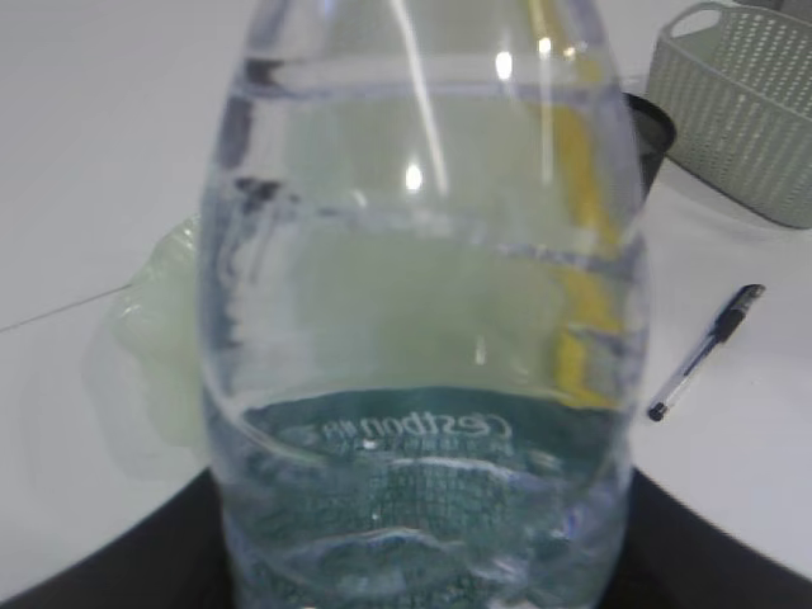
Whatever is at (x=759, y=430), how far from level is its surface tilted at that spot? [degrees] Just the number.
0
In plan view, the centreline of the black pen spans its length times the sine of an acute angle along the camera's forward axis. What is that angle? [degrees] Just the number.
47
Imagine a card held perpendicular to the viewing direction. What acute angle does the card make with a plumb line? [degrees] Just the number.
48
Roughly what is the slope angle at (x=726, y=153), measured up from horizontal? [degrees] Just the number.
80
